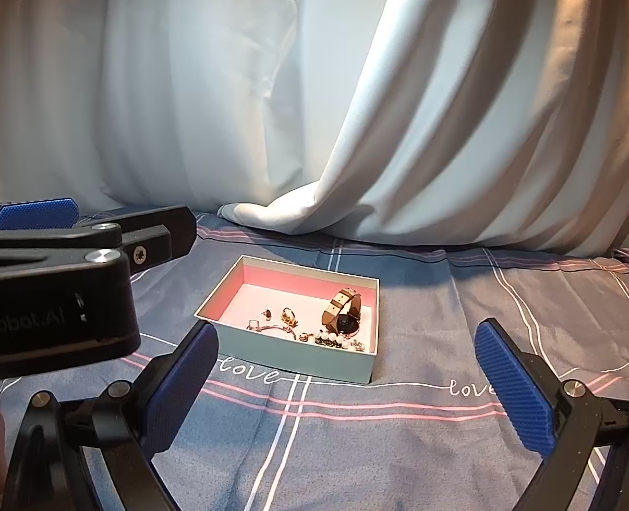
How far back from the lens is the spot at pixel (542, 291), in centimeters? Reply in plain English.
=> In this image, the depth of the spot at pixel (542, 291) is roughly 46.4 centimeters.
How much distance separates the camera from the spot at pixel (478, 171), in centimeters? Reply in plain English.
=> The spot at pixel (478, 171) sits 45.0 centimeters from the camera.
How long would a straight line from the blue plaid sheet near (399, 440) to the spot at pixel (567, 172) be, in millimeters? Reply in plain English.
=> The distance of the blue plaid sheet near (399, 440) from the spot at pixel (567, 172) is about 554 millimeters.
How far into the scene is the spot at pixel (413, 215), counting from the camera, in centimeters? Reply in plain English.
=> The range from the camera to the spot at pixel (413, 215) is 50.2 centimeters.
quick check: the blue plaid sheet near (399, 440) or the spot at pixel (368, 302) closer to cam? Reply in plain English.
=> Between the spot at pixel (368, 302) and the blue plaid sheet near (399, 440), the nearer to the camera turns out to be the blue plaid sheet near (399, 440).
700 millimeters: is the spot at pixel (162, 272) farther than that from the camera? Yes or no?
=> no
